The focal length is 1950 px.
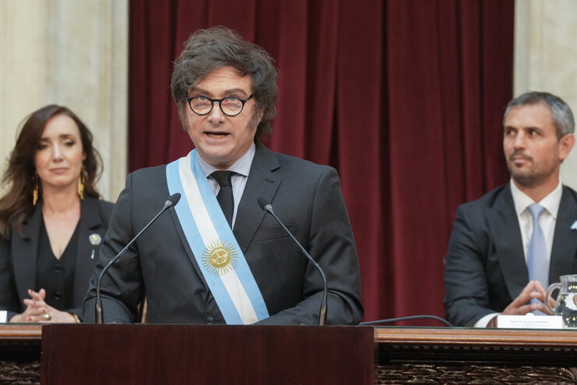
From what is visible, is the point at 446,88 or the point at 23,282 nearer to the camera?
the point at 23,282

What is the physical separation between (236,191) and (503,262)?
2231mm

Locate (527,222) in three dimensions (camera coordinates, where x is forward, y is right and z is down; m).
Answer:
(7.31, 0.90, 0.11)

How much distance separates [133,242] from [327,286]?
53 cm

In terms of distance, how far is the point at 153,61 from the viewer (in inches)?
364

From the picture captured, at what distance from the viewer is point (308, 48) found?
9.32 m

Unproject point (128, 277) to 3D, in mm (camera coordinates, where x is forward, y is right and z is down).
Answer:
(4887, -401, 213)

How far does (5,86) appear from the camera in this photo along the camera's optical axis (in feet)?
28.7

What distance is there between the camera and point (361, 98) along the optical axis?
9251 mm

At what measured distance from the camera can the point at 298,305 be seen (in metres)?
4.65

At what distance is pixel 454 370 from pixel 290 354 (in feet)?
4.53

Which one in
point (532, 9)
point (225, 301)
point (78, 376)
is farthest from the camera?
point (532, 9)

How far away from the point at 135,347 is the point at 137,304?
4.72 ft

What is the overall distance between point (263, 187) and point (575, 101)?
391 centimetres

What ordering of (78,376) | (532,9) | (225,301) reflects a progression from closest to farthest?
(78,376), (225,301), (532,9)

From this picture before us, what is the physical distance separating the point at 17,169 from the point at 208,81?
2.65 meters

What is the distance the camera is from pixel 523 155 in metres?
7.29

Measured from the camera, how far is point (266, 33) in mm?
9301

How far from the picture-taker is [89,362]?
142 inches

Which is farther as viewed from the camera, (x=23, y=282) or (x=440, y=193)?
(x=440, y=193)

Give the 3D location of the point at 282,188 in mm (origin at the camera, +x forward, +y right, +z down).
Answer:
(4961, -16, -10)

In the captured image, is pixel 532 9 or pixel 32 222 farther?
pixel 532 9

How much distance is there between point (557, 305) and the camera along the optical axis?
18.9 ft
